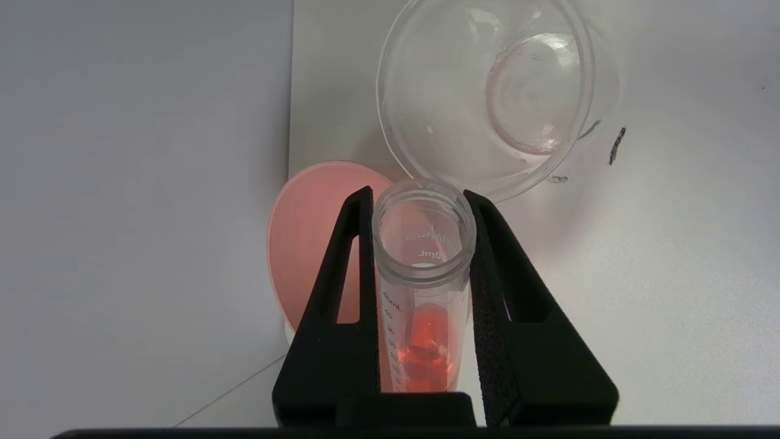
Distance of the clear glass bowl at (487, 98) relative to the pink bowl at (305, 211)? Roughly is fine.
My estimate is 143 mm.
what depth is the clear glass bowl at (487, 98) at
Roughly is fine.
Close to 240 mm.
